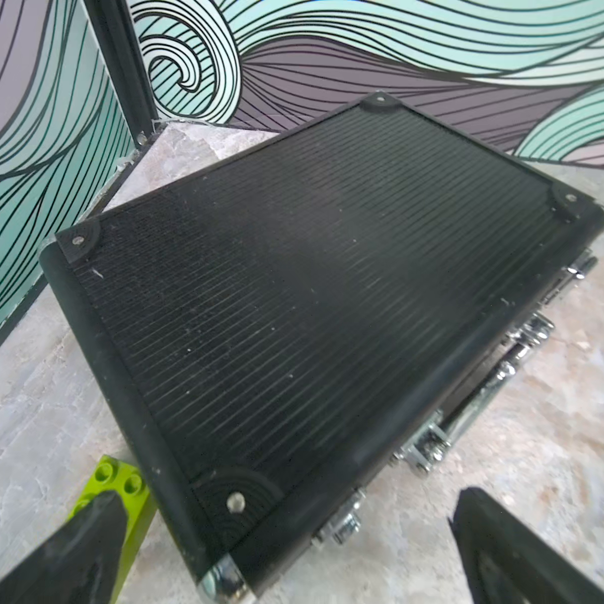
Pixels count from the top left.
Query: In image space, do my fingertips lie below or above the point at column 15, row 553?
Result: above
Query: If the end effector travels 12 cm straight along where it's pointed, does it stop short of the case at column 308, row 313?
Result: nope
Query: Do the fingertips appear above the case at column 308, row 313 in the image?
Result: nope
